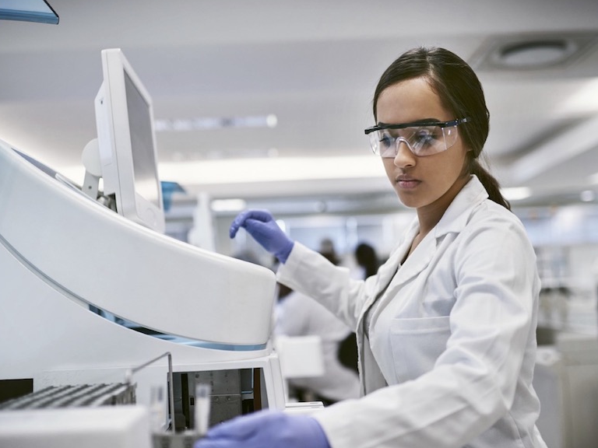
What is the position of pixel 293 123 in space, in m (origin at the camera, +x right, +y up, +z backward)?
(-0.05, 0.88, -4.78)

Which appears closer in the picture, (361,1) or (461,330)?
(461,330)

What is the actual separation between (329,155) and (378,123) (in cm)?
579

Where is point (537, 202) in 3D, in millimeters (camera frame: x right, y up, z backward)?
(4226, 379, -9690)

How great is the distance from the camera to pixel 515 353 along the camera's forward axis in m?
0.76

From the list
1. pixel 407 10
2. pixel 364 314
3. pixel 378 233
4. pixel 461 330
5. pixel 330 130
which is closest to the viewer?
pixel 461 330

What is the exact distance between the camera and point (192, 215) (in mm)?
10079

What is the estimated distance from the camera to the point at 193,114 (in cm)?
421

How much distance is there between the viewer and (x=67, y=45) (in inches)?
100

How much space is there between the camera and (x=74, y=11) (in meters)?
2.47

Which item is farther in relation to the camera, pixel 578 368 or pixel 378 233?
pixel 378 233

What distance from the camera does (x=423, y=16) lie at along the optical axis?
2.53 metres

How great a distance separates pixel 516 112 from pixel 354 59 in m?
2.63

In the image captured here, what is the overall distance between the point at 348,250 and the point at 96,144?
9.52 metres

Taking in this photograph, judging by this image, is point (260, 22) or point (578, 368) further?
point (578, 368)

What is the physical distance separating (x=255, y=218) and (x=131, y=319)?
700mm

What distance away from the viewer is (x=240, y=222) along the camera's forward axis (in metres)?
1.48

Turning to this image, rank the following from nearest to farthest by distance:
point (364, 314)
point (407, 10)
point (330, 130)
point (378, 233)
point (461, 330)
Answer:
1. point (461, 330)
2. point (364, 314)
3. point (407, 10)
4. point (330, 130)
5. point (378, 233)

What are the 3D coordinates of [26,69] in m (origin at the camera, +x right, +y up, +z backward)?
(-1.38, 0.78, -2.78)

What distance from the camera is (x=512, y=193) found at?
8.65 m

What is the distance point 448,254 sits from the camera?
102cm

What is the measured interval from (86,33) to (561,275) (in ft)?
31.7

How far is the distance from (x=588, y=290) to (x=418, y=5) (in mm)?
6624
